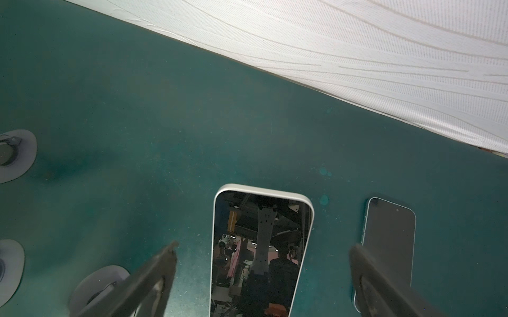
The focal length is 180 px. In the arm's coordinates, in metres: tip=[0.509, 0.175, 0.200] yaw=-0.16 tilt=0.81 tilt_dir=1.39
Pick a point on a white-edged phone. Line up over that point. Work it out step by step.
White-edged phone: at (261, 246)
Going straight down, the gripper lands at: (260, 244)
Offset right in the picture ≈ 0.001 m
Offset up in the picture ≈ -0.002 m
Picture right, in the arm's axes = (cos(yaw), sin(yaw)) = (cos(-0.16), sin(-0.16)) = (0.987, -0.159)
Picture up, in the arm's axes = (-sin(yaw), cos(yaw)) = (0.159, 0.987)
Move = offset right · picture right + offset up · picture up = 0.001 · (0.987, -0.159) + (-0.002) · (0.159, 0.987) = (0.001, -0.002) m
Goal = tip + move = (0.509, 0.175) + (0.001, -0.002) = (0.510, 0.173) m
Distance to move = √(0.001² + (-0.002)²) = 0.002 m
Lined up before moving (within 0.02 m)? 0.002 < 0.02, so yes
